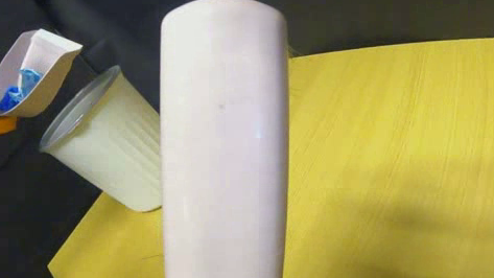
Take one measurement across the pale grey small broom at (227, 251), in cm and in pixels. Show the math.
True size ≈ 3.4 cm
Opposite edges: (164, 251), (283, 251)
Apparent size = 283 - 164 = 119 px
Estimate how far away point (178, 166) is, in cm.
8.7
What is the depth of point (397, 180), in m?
0.35
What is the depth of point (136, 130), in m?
0.56
